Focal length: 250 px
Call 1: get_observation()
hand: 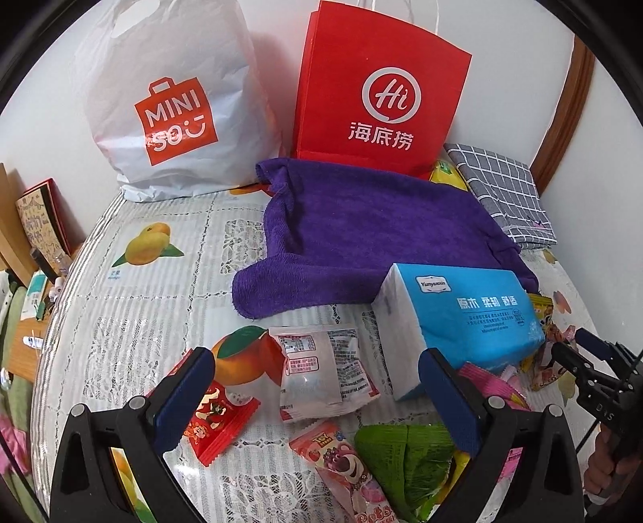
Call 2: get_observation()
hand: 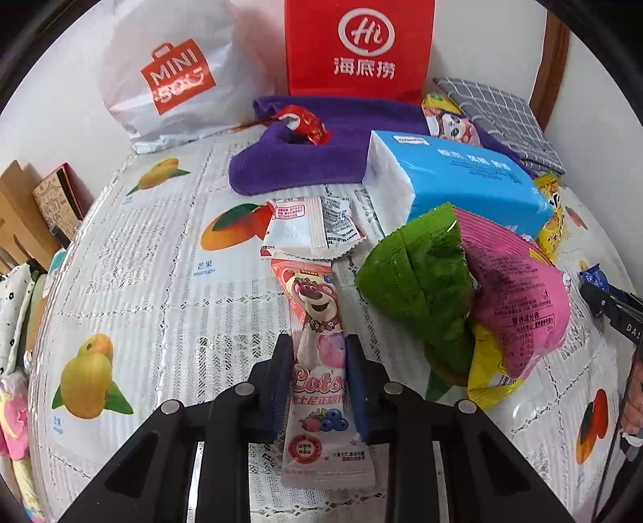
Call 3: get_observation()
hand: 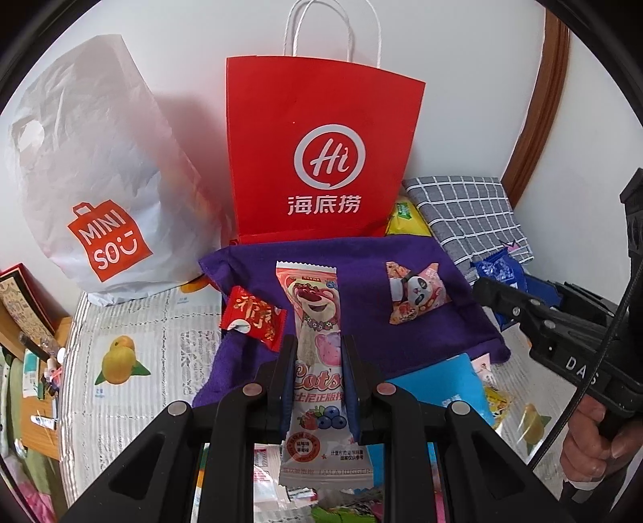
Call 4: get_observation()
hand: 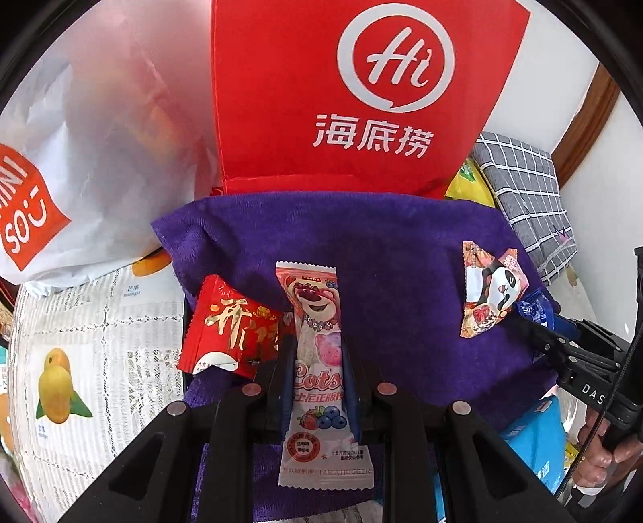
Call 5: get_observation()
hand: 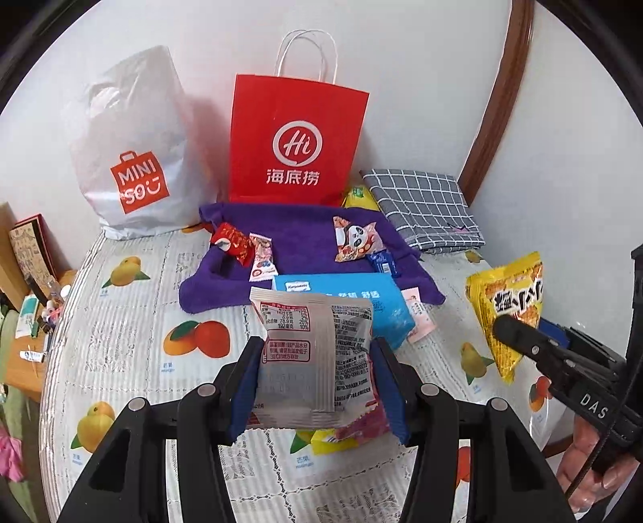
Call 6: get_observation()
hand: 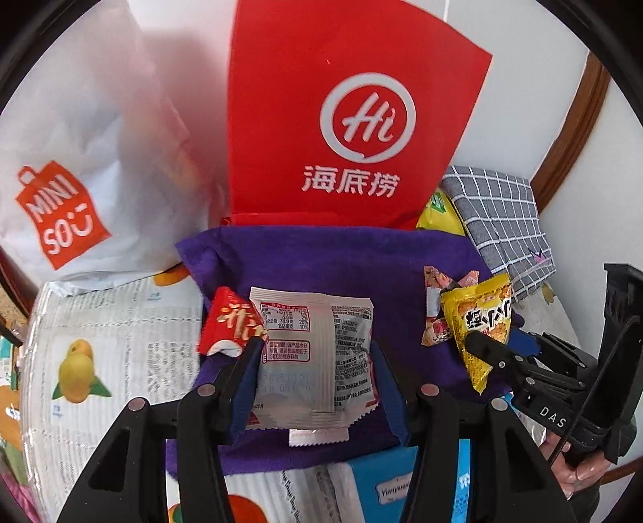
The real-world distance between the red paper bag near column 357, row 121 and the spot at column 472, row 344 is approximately 196 mm.
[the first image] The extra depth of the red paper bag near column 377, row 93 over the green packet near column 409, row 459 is 142 mm.
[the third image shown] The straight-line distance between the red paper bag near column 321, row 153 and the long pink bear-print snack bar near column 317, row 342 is 221 mm.
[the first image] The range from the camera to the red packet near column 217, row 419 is 120 mm.
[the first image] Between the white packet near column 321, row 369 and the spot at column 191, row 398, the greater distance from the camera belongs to the white packet near column 321, row 369.
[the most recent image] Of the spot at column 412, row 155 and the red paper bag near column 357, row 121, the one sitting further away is the spot at column 412, row 155.
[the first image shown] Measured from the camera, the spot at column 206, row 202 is 282 mm away.
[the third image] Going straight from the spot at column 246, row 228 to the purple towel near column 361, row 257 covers 170 mm.
